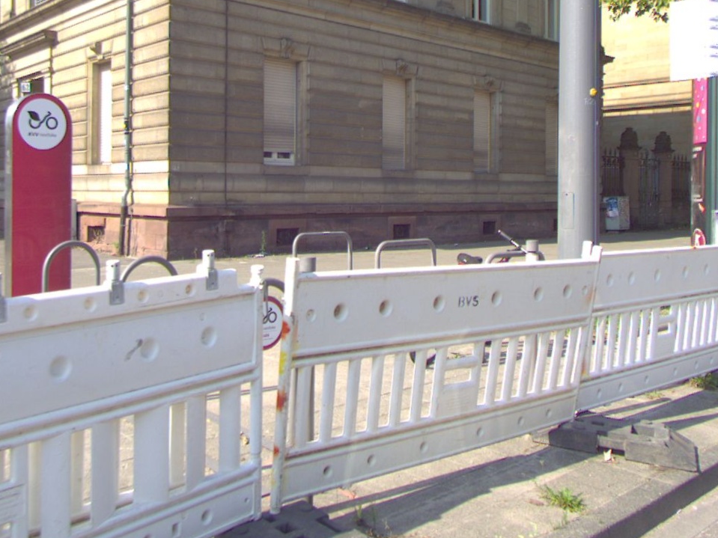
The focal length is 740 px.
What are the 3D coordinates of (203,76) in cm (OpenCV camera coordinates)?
(-286, -339, 1322)

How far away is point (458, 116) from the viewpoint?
731 inches

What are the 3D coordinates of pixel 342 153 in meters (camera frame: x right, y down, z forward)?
(-0.36, -2.40, 15.86)

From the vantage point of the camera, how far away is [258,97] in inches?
557

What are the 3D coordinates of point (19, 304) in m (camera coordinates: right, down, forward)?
(-2.73, 0.28, 5.81)

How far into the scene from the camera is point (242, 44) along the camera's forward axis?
1379cm

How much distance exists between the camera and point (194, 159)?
13.3 meters

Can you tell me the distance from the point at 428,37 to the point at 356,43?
2.51 metres

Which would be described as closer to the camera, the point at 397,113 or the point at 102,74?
the point at 102,74

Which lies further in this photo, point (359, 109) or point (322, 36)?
point (359, 109)

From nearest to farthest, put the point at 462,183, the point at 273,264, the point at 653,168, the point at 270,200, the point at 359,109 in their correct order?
the point at 273,264, the point at 270,200, the point at 359,109, the point at 462,183, the point at 653,168

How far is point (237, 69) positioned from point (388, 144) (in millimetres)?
4775

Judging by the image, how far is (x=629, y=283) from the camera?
188 inches

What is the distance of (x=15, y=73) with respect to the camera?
17.8 m

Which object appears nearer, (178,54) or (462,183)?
(178,54)

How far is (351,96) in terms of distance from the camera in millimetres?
15909

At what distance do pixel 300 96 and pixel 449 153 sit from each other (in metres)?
4.79

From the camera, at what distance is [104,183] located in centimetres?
1474

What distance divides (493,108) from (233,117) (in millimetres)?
8829

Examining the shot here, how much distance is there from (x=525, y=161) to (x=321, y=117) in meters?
7.62

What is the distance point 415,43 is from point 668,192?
14.3 metres

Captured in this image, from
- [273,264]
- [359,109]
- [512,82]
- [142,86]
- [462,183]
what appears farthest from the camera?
[512,82]

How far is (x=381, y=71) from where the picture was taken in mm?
16493
